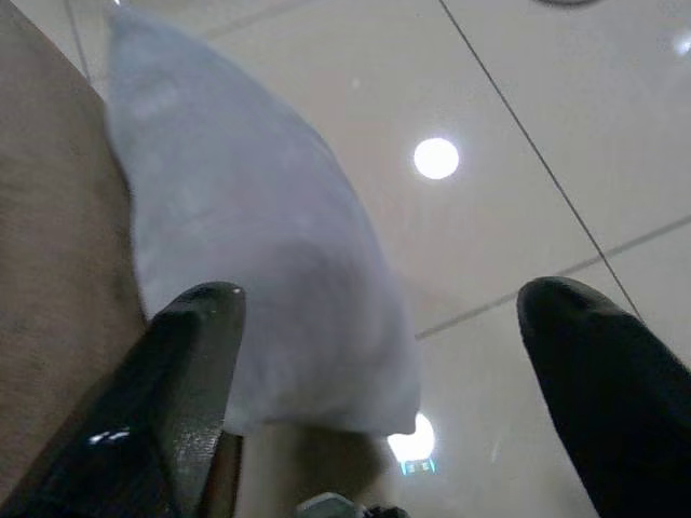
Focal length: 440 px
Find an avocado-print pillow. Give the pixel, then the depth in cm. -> I can't spot any avocado-print pillow.
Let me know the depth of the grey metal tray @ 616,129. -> I can't answer that: there isn't a grey metal tray in the photo.
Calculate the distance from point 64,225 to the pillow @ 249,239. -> Just about 11.2 cm.
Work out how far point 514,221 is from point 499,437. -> My estimate is 26.9 cm.
